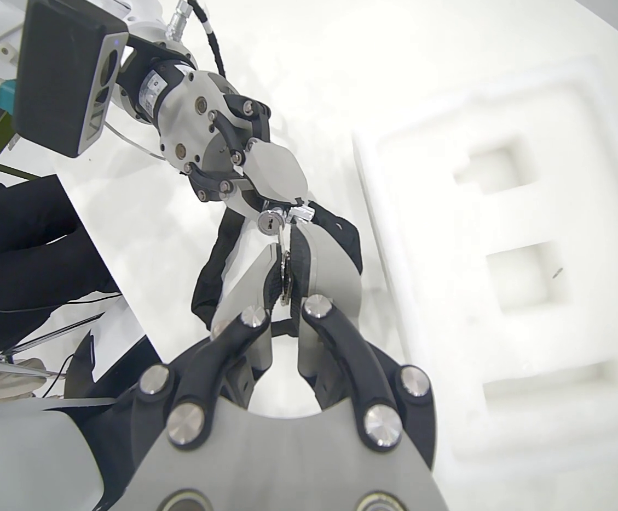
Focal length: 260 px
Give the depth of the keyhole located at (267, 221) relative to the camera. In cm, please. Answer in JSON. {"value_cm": 17.7}
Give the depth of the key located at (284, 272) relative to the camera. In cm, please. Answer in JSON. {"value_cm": 11.5}
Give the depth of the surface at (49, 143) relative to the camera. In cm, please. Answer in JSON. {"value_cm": 11.3}
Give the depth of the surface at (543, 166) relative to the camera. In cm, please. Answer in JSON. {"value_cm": 20.2}
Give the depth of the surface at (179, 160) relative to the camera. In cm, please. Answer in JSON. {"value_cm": 19.7}
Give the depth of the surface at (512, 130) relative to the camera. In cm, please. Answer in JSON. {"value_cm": 20.7}
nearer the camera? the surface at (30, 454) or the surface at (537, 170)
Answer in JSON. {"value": "surface at (537, 170)"}
